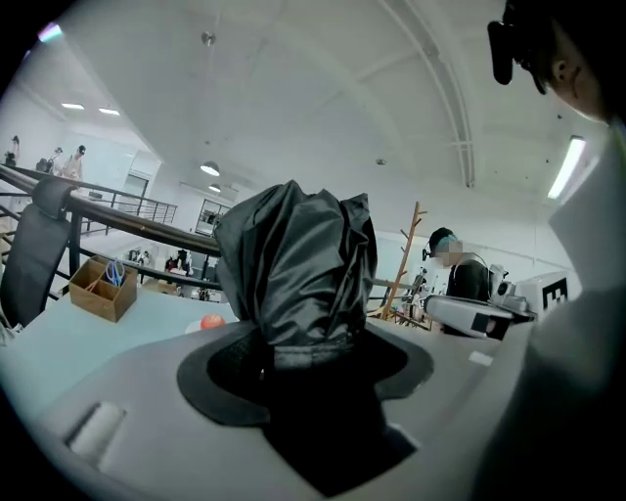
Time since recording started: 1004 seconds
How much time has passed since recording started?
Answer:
1004 seconds have passed since recording started.
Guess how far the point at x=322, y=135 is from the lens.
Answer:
Roughly 2.79 m.
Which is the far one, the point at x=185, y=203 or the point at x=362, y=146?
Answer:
My answer is the point at x=185, y=203.
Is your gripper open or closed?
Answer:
I can't tell, because a black cover in the middle of the view hides any fingers or jaws.
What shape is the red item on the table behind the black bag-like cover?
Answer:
It is roughly round.
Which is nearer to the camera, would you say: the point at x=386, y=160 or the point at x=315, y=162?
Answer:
The point at x=386, y=160 is nearer the lens.
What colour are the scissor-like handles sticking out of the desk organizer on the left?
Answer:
Blue
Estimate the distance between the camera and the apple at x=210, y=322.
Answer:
0.38 m, roughly.
